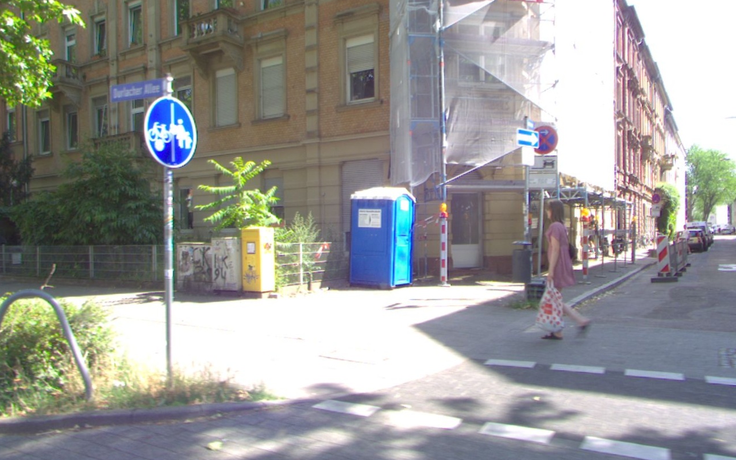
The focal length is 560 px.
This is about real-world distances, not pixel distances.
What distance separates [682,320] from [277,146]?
43.6ft

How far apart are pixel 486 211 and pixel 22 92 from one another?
1211cm

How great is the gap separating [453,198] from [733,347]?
10.5 meters

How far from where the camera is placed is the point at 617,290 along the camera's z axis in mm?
15367

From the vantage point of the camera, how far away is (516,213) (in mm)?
17056

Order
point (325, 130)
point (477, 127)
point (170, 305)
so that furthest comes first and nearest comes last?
point (325, 130) → point (477, 127) → point (170, 305)

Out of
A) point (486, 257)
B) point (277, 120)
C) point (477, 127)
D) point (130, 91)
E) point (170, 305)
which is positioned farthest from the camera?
point (277, 120)

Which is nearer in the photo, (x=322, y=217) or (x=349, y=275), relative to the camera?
(x=349, y=275)

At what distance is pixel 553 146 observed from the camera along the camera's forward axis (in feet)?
38.0

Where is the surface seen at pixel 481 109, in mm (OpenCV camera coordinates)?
(3106, -3146, 15423)

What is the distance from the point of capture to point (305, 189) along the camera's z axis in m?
18.6

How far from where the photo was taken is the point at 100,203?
47.9ft

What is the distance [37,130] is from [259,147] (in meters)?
14.5

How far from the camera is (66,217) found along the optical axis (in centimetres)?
1513

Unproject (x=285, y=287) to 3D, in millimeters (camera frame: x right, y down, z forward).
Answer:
(-1687, 1125, 11526)

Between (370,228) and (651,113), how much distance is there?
1953 inches

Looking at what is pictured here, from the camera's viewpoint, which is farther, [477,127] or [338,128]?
[338,128]

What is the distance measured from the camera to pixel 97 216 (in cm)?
1619

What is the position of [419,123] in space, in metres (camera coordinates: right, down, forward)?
(1.27, -2.50, 13.82)

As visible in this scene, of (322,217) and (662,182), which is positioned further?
(662,182)

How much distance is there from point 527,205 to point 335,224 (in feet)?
19.5

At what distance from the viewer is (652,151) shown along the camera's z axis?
2105 inches

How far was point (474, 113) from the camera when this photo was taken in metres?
15.3
